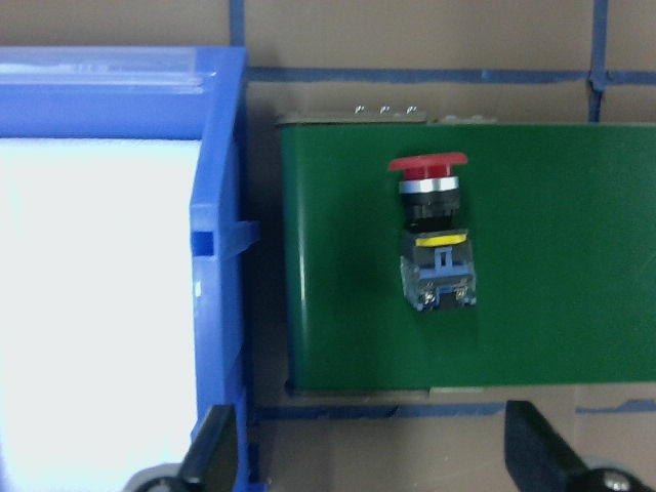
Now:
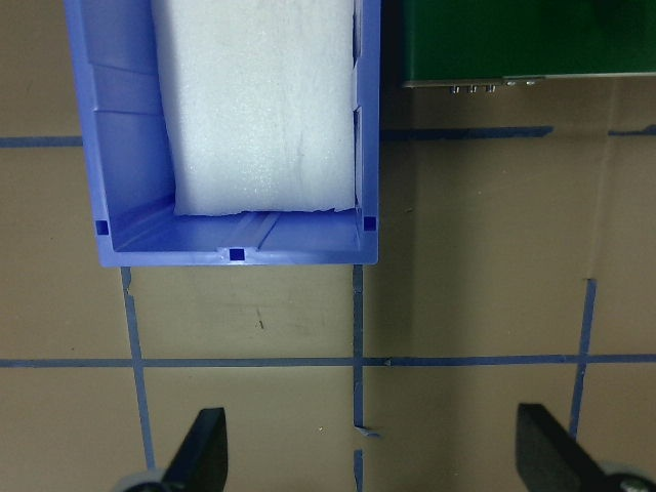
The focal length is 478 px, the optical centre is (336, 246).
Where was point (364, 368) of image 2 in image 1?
out of view
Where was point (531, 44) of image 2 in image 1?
[464, 348]
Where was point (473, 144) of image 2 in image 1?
[403, 424]
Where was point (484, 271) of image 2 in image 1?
out of view
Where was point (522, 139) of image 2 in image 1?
[466, 419]
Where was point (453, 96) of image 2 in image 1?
hidden
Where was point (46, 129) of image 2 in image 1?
out of view
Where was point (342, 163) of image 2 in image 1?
hidden
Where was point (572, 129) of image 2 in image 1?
hidden
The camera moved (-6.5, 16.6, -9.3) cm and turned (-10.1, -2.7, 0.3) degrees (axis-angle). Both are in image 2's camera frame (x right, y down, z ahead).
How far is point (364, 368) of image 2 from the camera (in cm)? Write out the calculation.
In image 1: out of view, so can't triangulate
Estimated depth ≈ 53.2 cm
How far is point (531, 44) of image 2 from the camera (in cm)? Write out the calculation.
In image 1: (464, 348)
Lens distortion: small
Corrected for the turn = (464, 348) rotated by (10.1, 2.7, -0.3) degrees = (486, 262)
Shift in y = 262 - 44 = 218 px
Pixels from centre = 262 - 246 = 16 px
Depth = (focal length * move down - pixels from centre * move ahead) / shift = (478 * 16.6 - 16 * (-9.3)) / 218 = (7934.8 - (-148.8)) / 218 = 8083.6 / 218 = 37.1 cm
